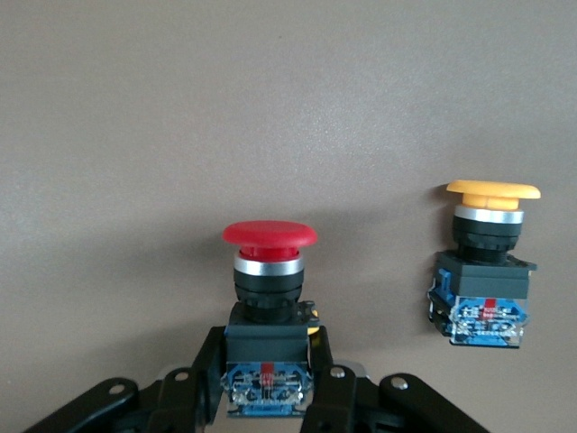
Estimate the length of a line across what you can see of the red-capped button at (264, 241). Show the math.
Physical size ≈ 3.6 cm
Edge pixels: (226, 241), (315, 241)
Apparent size = 315 − 226 = 89 px
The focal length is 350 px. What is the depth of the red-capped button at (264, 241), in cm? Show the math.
Depth = focal length × physical size / apparent size = 350 × 3.6 / 89 = 14.2 cm
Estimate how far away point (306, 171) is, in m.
0.181
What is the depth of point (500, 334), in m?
0.159
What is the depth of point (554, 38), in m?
0.173
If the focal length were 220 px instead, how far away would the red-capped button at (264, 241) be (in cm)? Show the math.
Depth = focal length × physical size / apparent size = 220 × 3.6 / 89 = 8.9 cm
